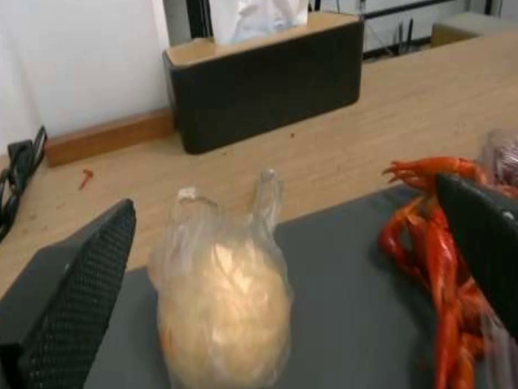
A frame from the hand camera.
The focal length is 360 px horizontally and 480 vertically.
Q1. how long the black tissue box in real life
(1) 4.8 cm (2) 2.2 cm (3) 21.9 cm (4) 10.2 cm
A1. (3) 21.9 cm

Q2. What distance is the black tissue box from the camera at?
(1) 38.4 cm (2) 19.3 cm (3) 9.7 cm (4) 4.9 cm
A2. (1) 38.4 cm

